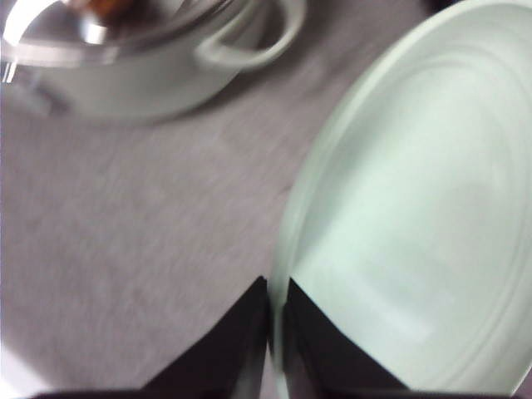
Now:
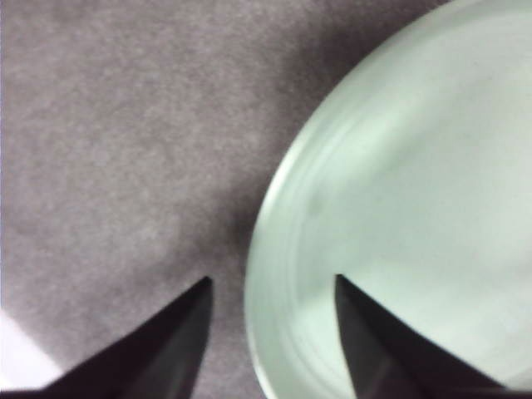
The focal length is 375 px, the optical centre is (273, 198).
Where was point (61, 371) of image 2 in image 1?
[38, 383]
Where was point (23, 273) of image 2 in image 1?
[17, 332]
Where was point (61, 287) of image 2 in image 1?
[34, 336]
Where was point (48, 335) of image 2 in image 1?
[30, 363]
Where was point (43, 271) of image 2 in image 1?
[25, 329]
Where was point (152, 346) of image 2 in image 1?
on the gripper
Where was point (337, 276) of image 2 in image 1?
on the gripper
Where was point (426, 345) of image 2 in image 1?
on the gripper
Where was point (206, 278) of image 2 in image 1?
on the gripper
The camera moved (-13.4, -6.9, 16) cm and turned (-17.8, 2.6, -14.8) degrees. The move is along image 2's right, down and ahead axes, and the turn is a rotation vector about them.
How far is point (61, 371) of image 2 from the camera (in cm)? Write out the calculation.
Match in image 1: (38, 383)
Lens distortion: small
Corrected for the turn = (38, 383) rotated by (17.8, -2.6, 14.8) degrees = (8, 195)
Disparity in y = 195 - 371 = -176 px
Pixels from centre = 195 - 198 = -3 px
Depth = (focal length · move down - pixels from centre · move ahead) / disparity = (375 · (-6.9) - (-3) · 16) / (-176) = (-2587.5 - (-48)) / (-176) = -2539.5 / (-176) = 14.4 cm
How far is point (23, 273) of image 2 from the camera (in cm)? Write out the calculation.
Match in image 1: (17, 332)
Lens distortion: small
Corrected for the turn = (17, 332) rotated by (17.8, -2.6, 14.8) degrees = (-11, 143)
Disparity in y = 143 - 273 = -130 px
Pixels from centre = 143 - 198 = -55 px
Depth = (focal length · move down - pixels from centre · move ahead) / disparity = (375 · (-6.9) - (-55) · 16) / (-130) = (-2587.5 - (-880)) / (-130) = -1707.5 / (-130) = 13.1 cm
